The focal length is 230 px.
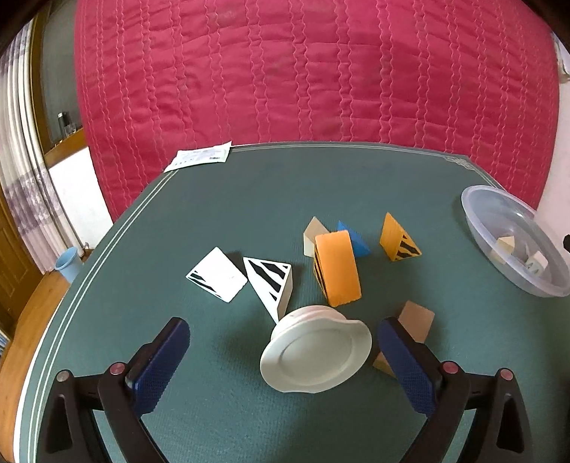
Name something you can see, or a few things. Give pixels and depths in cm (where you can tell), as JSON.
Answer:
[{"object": "orange striped wedge", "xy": [398, 239], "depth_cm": 19.7}, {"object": "white striped card-like block", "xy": [216, 275], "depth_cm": 18.8}, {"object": "white striped wedge", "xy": [270, 284], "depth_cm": 16.3}, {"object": "blue wedge", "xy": [353, 237]}, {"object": "tan block", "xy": [414, 323], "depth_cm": 14.3}, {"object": "orange block", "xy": [338, 268], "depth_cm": 18.0}]

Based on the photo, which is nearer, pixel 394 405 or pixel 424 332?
pixel 394 405

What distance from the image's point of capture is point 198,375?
0.135 metres

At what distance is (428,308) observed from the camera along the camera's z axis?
16.4 cm

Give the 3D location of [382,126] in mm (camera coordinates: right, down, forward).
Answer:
(234, -261, 486)

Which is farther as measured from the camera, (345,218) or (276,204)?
(276,204)

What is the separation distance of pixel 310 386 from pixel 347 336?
4.2cm

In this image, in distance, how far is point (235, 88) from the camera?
0.464m

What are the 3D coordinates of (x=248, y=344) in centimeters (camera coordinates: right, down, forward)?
(-2.7, 8.3, 15.6)

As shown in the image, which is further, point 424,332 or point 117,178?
point 117,178

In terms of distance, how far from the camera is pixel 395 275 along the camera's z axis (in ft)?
0.646

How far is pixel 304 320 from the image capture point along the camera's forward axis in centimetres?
10.7

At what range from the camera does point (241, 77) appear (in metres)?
0.447

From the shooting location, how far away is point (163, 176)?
0.429 m

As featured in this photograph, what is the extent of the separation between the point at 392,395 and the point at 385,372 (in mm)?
19

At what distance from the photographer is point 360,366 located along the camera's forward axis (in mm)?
122

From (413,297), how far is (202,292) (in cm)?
19.0

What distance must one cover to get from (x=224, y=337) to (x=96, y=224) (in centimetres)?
148.1
